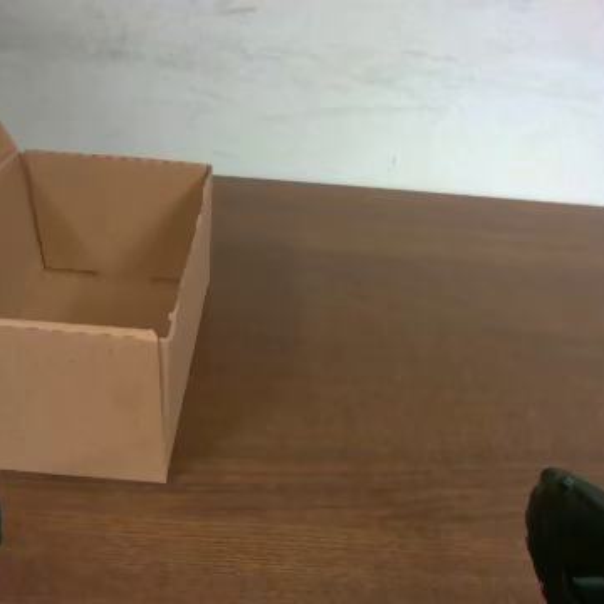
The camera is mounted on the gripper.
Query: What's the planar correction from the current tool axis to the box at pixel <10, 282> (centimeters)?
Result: 18.1 cm left / 8.2 cm down
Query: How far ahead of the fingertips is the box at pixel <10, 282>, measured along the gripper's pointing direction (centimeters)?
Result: Approx. 27.7 cm
